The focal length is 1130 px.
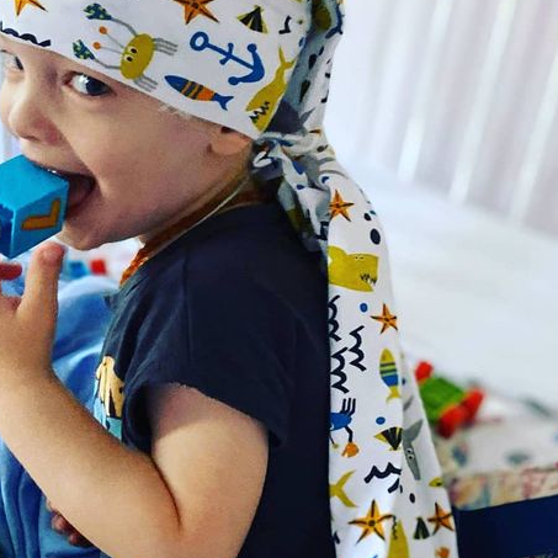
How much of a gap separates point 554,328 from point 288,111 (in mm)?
572

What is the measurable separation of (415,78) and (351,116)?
4.5 inches

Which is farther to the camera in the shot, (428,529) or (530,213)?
(530,213)

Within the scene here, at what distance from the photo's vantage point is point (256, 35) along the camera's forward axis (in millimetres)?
774

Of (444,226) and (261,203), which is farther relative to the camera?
(444,226)

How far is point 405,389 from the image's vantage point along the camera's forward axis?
92 centimetres

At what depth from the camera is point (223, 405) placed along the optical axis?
2.41 ft

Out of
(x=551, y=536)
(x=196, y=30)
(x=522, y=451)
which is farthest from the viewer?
(x=522, y=451)

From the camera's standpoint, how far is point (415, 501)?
0.85 meters

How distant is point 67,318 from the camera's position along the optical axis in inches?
39.4

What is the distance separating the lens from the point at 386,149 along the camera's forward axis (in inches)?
63.6

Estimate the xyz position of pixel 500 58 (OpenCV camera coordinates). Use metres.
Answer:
(0.28, -0.28, 1.44)

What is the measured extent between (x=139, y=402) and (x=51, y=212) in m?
0.15

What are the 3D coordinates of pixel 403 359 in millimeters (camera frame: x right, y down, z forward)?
(100, 64, 902)

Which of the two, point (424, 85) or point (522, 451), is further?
point (424, 85)

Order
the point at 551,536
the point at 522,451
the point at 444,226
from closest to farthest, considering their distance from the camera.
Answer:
the point at 551,536 → the point at 522,451 → the point at 444,226

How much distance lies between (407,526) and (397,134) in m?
0.87

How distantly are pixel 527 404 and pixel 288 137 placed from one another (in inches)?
20.4

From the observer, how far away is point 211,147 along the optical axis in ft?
2.68

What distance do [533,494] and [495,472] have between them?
0.07 m

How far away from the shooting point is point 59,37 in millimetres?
751

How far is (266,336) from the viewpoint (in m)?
0.77

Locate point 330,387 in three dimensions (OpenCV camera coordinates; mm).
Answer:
(38, 79, 816)
